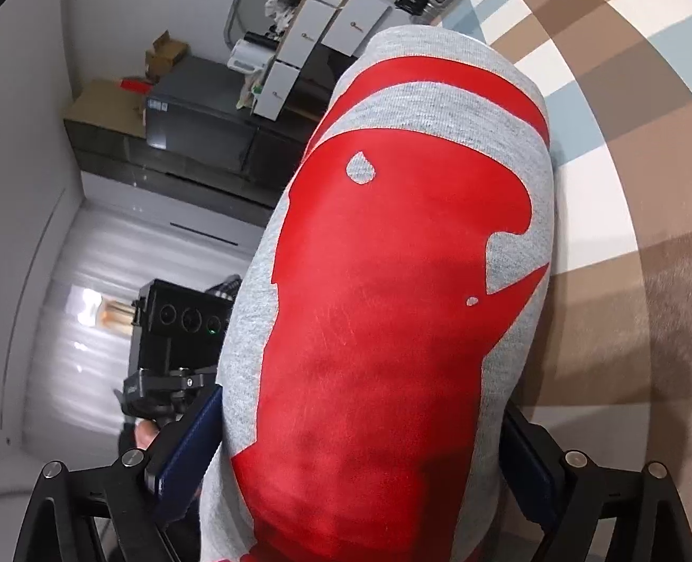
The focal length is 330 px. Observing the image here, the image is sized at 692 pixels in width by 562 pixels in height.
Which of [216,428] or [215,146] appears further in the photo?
[215,146]

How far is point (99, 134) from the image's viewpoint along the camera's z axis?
163.7cm

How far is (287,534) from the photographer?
0.069 meters

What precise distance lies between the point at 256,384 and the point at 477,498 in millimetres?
74

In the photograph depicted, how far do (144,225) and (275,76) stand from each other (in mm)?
2217

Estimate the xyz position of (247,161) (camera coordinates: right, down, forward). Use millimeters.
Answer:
(-629, -768, 1934)

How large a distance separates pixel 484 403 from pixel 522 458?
2.2cm

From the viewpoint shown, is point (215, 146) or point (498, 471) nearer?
point (498, 471)

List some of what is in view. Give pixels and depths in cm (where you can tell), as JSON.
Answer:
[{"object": "rug", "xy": [664, 195]}, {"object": "large red graphic", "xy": [389, 311], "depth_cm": 7.9}]

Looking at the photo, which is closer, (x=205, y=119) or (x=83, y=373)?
(x=205, y=119)

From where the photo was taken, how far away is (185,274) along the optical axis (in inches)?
114.00

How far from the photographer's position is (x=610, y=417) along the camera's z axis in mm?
82

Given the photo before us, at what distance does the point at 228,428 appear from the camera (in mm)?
90

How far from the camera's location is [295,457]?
0.074 metres

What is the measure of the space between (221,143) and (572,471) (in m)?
2.107

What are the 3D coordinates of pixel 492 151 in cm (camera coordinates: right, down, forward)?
(4.7, -4.2, 9.2)

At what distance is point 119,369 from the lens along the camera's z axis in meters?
2.395

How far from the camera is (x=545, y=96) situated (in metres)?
0.149
